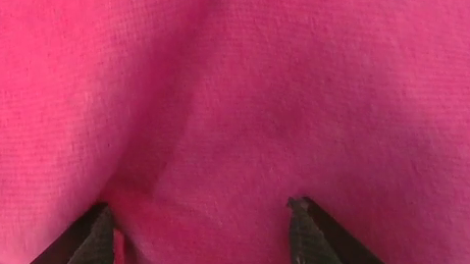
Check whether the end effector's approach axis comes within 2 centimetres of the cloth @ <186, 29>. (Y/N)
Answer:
N
